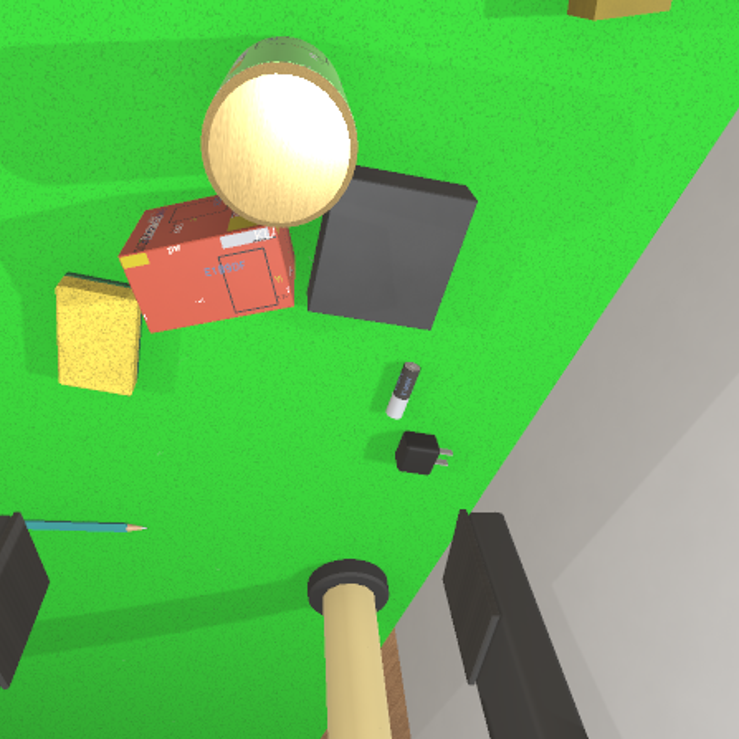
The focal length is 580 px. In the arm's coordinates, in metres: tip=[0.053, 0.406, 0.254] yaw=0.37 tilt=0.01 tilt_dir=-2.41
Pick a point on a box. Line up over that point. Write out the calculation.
Box: at (205, 265)
Spot straight below the gripper: (273, 211)
Gap right in the image ≈ -0.041 m
Gap up in the image ≈ -0.043 m
Image right, in the arm's axes = (cos(yaw), sin(yaw)) = (cos(0.37), sin(0.37)) = (0.932, 0.362)
Image up, in the arm's axes = (-sin(yaw), cos(yaw)) = (-0.362, 0.932)
Move = gap right * image right + gap up * image up = -0.041 * (0.932, 0.362) + (-0.043) * (-0.362, 0.932) = (-0.023, -0.055) m
New position = tip + move = (0.053, 0.406) + (-0.023, -0.055) = (0.030, 0.351) m
Length of the move = sqrt((-0.023)^2 + (-0.055)^2) = 0.060 m
Lined up to begin with (within 0.02 m)? 0.060 >= 0.02, so no
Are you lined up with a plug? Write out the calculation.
Plug: at (419, 453)
Spot straight below the gripper: (273, 211)
Gap right in the image ≈ 0.117 m
Gap up in the image ≈ -0.244 m
Image right, in the arm's axes = (cos(yaw), sin(yaw)) = (cos(0.37), sin(0.37)) = (0.932, 0.362)
Image up, in the arm's axes = (-sin(yaw), cos(yaw)) = (-0.362, 0.932)
Move = gap right * image right + gap up * image up = 0.117 * (0.932, 0.362) + (-0.244) * (-0.362, 0.932) = (0.197, -0.185) m
New position = tip + move = (0.053, 0.406) + (0.197, -0.185) = (0.250, 0.221) m
Length of the move = sqrt(0.197^2 + (-0.185)^2) = 0.270 m
Lined up (within 0.02 m)? 0.270 >= 0.02, so no
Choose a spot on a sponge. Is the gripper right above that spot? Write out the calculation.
Sponge: at (98, 334)
Spot straight below the gripper: (273, 211)
Gap right in the image ≈ -0.135 m
Gap up in the image ≈ -0.121 m
Image right, in the arm's axes = (cos(yaw), sin(yaw)) = (cos(0.37), sin(0.37)) = (0.932, 0.362)
Image up, in the arm's axes = (-sin(yaw), cos(yaw)) = (-0.362, 0.932)
Move = gap right * image right + gap up * image up = -0.135 * (0.932, 0.362) + (-0.121) * (-0.362, 0.932) = (-0.082, -0.162) m
New position = tip + move = (0.053, 0.406) + (-0.082, -0.162) = (-0.029, 0.244) m
Length of the move = sqrt((-0.082)^2 + (-0.162)^2) = 0.182 m
Lined up (within 0.02 m)? 0.182 >= 0.02, so no
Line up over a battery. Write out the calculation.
Battery: at (402, 389)
Spot straight below the gripper: (273, 211)
Gap right in the image ≈ 0.097 m
Gap up in the image ≈ -0.181 m
Image right, in the arm's axes = (cos(yaw), sin(yaw)) = (cos(0.37), sin(0.37)) = (0.932, 0.362)
Image up, in the arm's axes = (-sin(yaw), cos(yaw)) = (-0.362, 0.932)
Move = gap right * image right + gap up * image up = 0.097 * (0.932, 0.362) + (-0.181) * (-0.362, 0.932) = (0.156, -0.134) m
New position = tip + move = (0.053, 0.406) + (0.156, -0.134) = (0.209, 0.272) m
Length of the move = sqrt(0.156^2 + (-0.134)^2) = 0.206 m
Lined up to begin with (within 0.02 m)? 0.206 >= 0.02, so no
